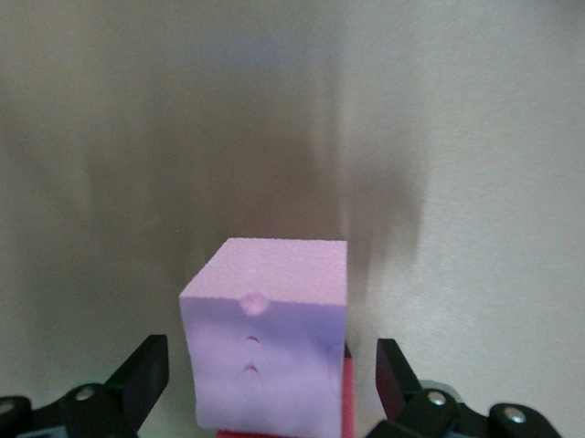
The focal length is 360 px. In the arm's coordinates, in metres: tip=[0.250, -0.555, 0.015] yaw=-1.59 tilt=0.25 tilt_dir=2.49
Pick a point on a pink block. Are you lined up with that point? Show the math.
Pink block: at (266, 366)
Going straight down, the gripper lands at: (273, 356)
Gap right in the picture ≈ 0.005 m
Gap up in the picture ≈ 0.020 m (measured parallel to the ground, though from here the point appears below the landing spot)
Picture right, in the arm's axes = (cos(yaw), sin(yaw)) = (cos(-1.59), sin(-1.59)) = (-0.019, -1.000)
Picture up, in the arm's axes = (-sin(yaw), cos(yaw)) = (1.000, -0.019)
Move = gap right × picture right + gap up × picture up = 0.005 × (-0.019, -1.000) + 0.020 × (1.000, -0.019) = (0.020, -0.005) m
New position = tip + move = (0.250, -0.555) + (0.020, -0.005) = (0.270, -0.560) m
Distance to move = √(0.020² + (-0.005)²) = 0.021 m
Lined up (within 0.02 m)? 0.021 ≥ 0.02, so no
